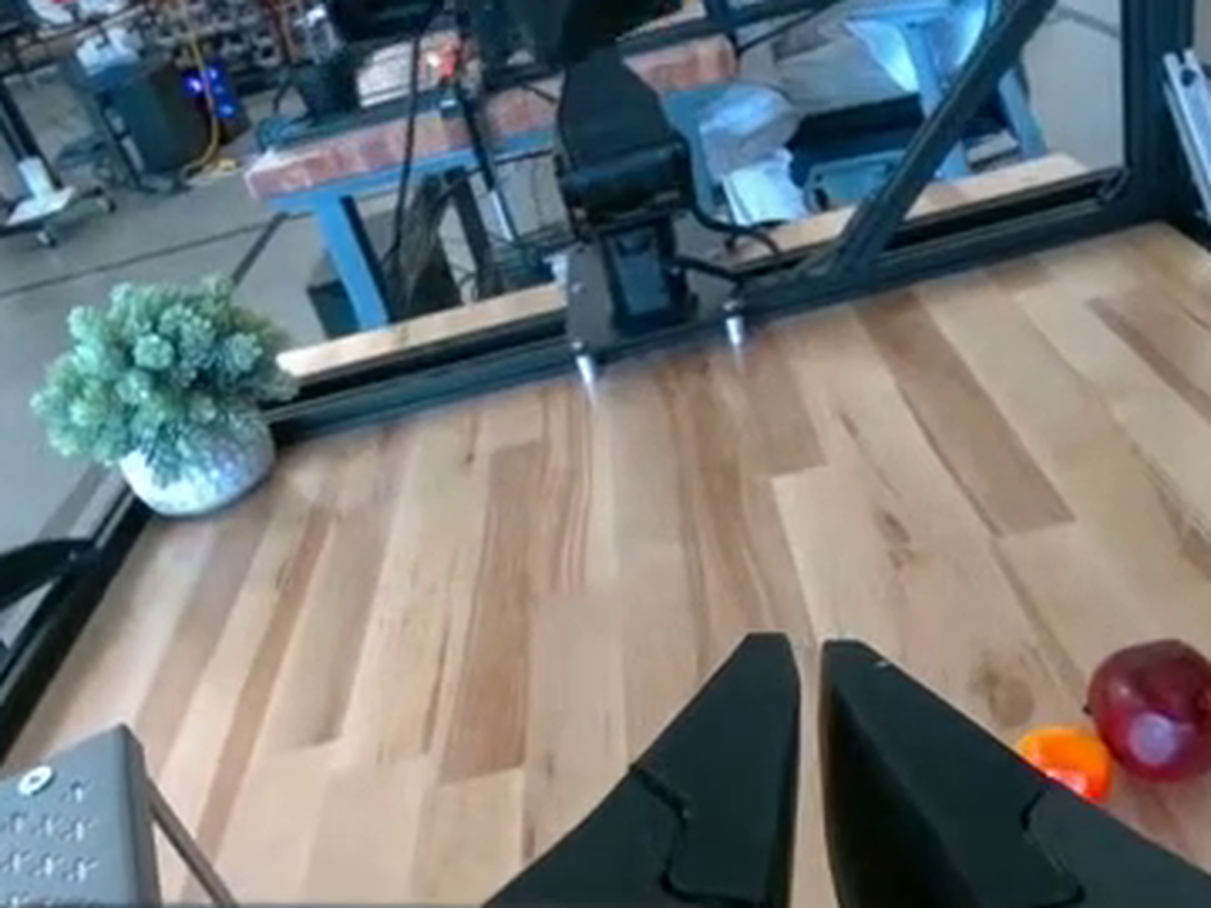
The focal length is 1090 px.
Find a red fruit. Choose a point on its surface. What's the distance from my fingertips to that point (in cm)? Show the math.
Where the fingertips would meet: at (804, 707), depth ≈ 11.0 cm
Red fruit: at (1155, 697), depth ≈ 35.8 cm
Forward = object depth − fingertip depth = 35.8 − 11.0 = 24.8 cm
Right of the fingertips ≈ 13.9 cm
Down from the fingertips ≈ 4.1 cm
Total distance = √(forward² + right² + down²) = √(24.8² + 13.9² + 4.1²) = 28.7 cm
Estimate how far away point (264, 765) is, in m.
0.499
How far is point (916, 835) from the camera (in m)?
0.072
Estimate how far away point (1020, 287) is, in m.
0.724
